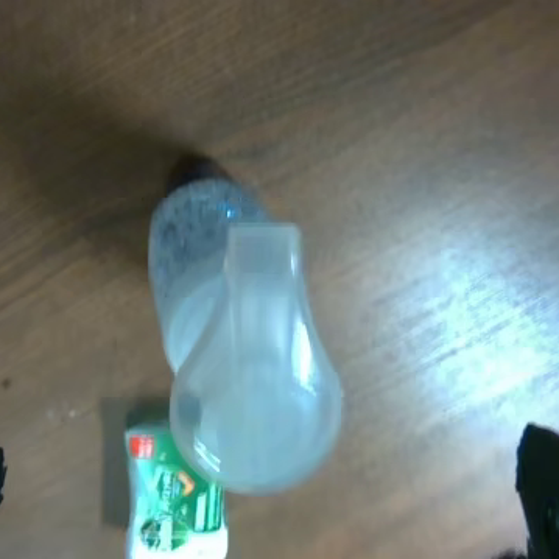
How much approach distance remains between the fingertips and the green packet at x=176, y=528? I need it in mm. 117 mm or so.
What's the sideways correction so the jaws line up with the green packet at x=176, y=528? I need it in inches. 1.3 in to the left or so.
